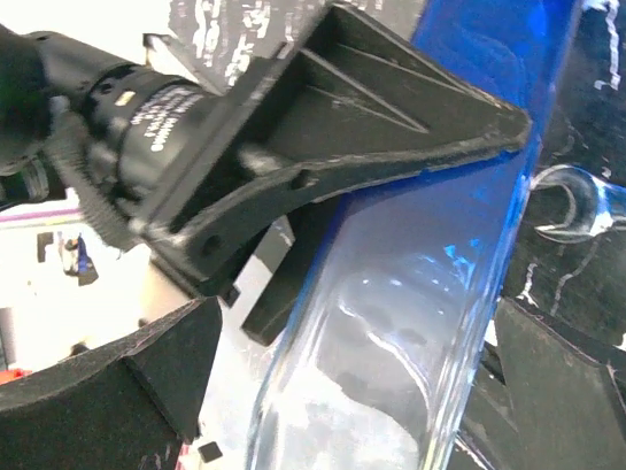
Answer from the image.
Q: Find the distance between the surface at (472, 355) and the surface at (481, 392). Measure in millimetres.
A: 218
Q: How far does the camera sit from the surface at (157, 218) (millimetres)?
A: 140
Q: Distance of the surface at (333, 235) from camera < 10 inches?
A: Yes
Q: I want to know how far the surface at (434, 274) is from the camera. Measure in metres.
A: 0.156
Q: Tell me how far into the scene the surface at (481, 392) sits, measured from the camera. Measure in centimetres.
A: 34.2
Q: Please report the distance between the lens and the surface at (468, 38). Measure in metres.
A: 0.186
